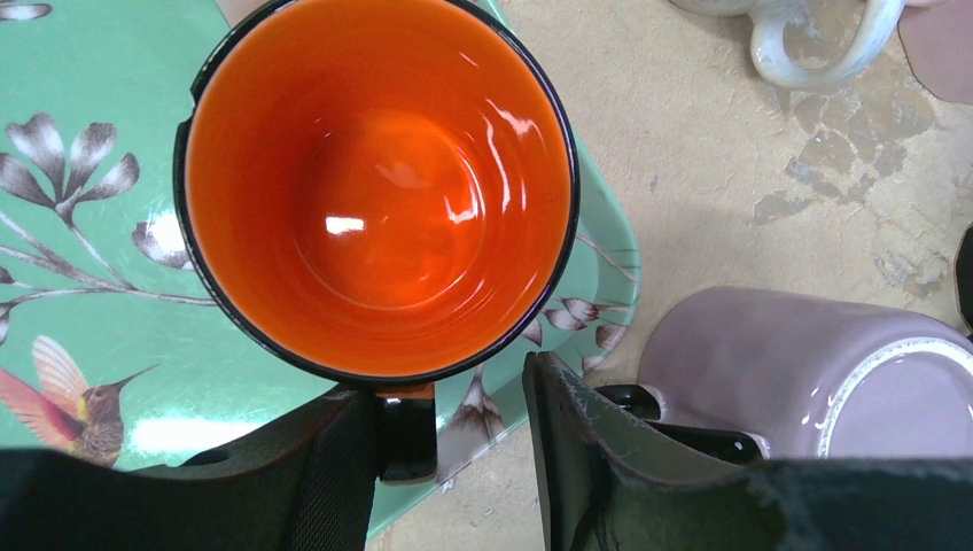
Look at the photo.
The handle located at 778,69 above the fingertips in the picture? yes
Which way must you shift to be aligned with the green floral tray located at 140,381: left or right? left
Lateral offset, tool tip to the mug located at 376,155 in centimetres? left by 2.4 cm
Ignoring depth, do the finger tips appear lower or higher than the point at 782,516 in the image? higher
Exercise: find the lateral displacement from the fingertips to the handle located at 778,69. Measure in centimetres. right by 12.9 cm
